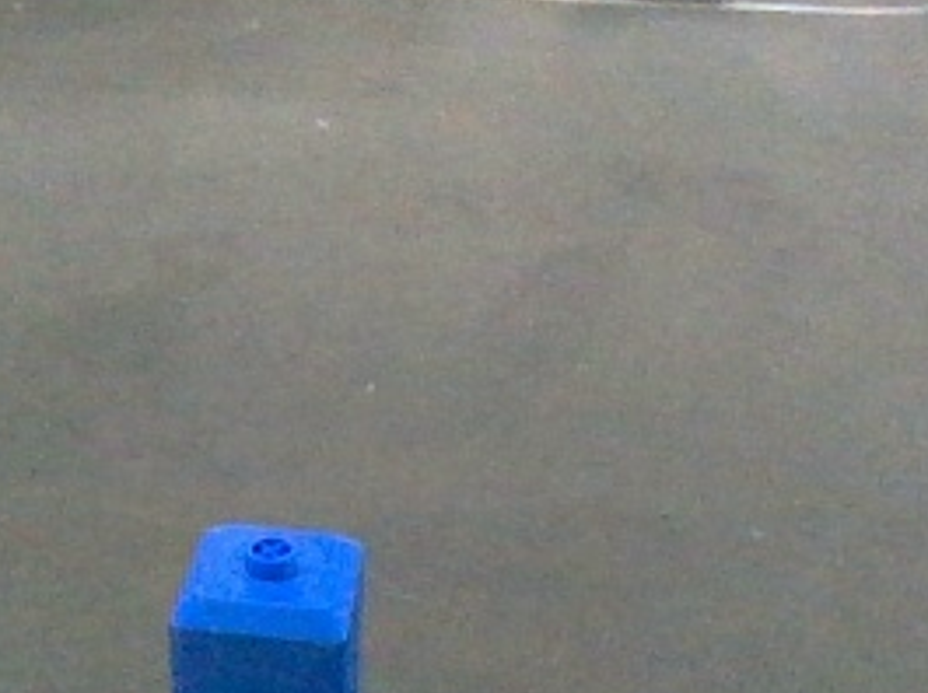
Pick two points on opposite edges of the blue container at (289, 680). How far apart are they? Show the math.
Real span: about 4.7 cm
Opposite edges: (174, 676), (356, 683)
Span in the image = sqrt((356 - 174)^2 + (683 - 676)^2) = 182 px
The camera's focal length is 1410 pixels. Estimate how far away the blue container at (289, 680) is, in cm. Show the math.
Distance = focal length * real span / span in the image = 1410 * 4.7 / 182 = 36.4 cm
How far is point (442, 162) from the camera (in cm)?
93.0
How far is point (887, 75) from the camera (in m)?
1.19
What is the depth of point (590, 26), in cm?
130.2
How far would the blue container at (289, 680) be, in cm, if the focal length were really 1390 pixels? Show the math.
Distance = focal length * real span / span in the image = 1390 * 4.7 / 182 = 35.9 cm
